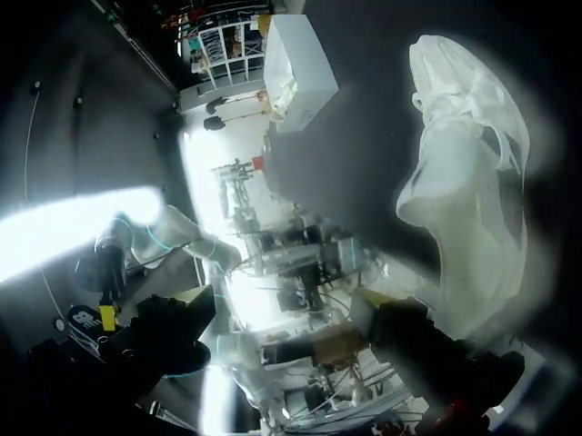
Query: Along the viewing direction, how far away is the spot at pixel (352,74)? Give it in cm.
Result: That's 28.1 cm.
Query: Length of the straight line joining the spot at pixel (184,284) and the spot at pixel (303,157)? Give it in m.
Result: It comes to 4.359 m.
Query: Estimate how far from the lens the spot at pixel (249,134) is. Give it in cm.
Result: Somewhere near 451.5 cm.
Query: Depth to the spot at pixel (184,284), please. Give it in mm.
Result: Its depth is about 3932 mm.
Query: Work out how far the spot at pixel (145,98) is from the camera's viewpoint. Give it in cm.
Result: 279.8 cm.
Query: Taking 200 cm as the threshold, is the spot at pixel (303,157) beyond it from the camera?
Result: No.
